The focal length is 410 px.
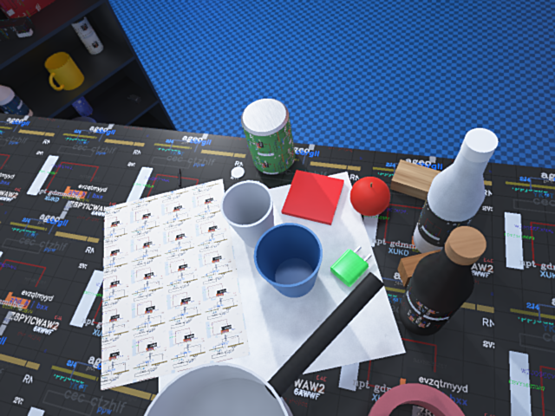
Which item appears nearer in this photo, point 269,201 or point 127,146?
point 269,201

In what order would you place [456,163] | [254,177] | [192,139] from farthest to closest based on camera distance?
[192,139] > [254,177] > [456,163]

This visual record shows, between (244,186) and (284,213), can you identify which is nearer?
(244,186)

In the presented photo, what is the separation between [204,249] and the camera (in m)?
0.641

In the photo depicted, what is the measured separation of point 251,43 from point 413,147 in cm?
100.4

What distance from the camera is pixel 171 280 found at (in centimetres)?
62.2

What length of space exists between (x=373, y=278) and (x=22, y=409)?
507mm

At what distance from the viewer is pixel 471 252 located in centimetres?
34.6

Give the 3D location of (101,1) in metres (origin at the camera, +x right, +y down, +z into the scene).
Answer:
(-0.541, -0.637, 1.254)

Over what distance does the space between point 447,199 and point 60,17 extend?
4.194 feet

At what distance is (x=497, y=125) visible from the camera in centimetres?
162.8

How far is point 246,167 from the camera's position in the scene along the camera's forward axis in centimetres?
70.9

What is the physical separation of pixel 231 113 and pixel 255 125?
1.294 metres

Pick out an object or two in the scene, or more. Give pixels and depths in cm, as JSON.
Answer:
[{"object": "plug", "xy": [349, 267], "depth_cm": 57.8}, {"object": "bottle", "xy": [441, 282], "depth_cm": 39.9}]

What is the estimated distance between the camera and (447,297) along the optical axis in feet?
1.338

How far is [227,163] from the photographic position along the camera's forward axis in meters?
0.720

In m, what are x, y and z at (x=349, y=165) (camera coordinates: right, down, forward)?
(0.121, -0.072, 0.683)

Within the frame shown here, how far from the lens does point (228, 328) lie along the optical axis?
57.5 centimetres
